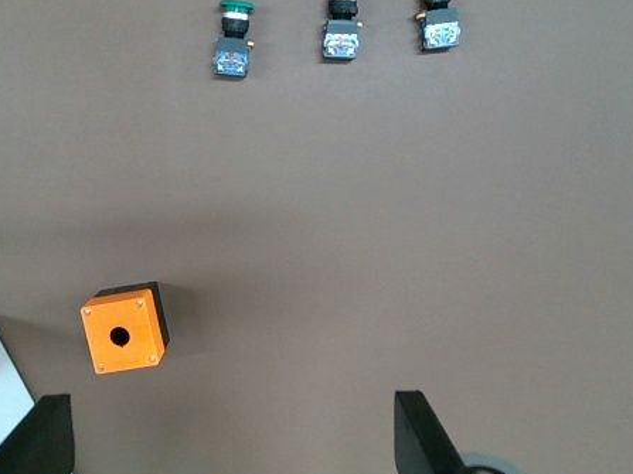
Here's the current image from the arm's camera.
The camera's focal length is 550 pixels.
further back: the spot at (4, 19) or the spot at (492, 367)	the spot at (492, 367)
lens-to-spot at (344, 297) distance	25.7 in
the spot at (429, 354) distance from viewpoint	26.5 in
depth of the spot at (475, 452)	27.7 in
